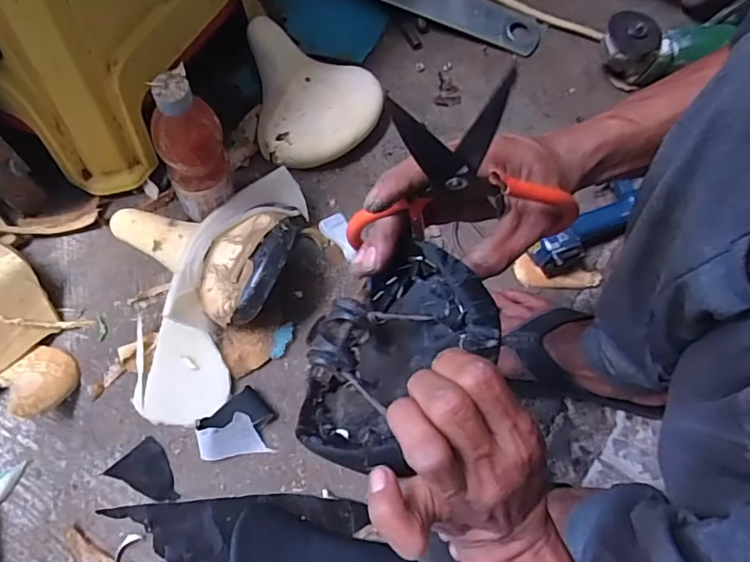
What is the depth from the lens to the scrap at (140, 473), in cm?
55.1
